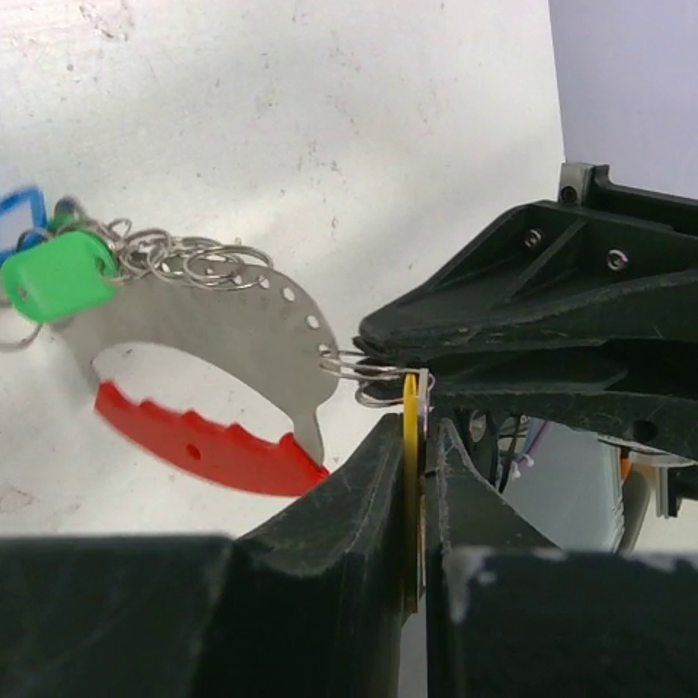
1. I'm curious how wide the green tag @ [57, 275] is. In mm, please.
25 mm.
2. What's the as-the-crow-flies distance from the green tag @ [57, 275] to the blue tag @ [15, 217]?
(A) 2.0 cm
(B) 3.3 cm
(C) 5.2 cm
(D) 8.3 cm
C
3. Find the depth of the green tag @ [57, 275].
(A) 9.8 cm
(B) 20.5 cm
B
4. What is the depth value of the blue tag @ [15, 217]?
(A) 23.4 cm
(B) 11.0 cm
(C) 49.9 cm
A
